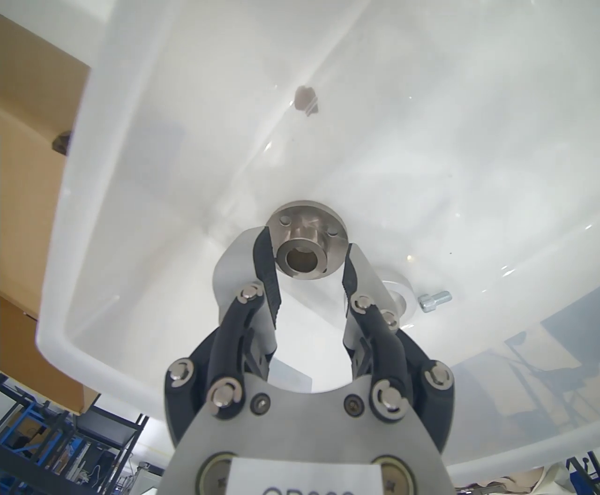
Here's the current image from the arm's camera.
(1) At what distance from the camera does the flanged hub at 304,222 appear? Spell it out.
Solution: Thirteen centimetres
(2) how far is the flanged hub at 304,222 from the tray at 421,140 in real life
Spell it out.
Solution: Eight centimetres
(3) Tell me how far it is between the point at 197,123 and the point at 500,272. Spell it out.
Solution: Twenty-two centimetres
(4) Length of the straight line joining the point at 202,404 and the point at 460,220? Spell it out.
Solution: Sixteen centimetres
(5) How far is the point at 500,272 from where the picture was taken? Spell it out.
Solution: Fifteen centimetres
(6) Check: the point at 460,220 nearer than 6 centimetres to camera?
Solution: No
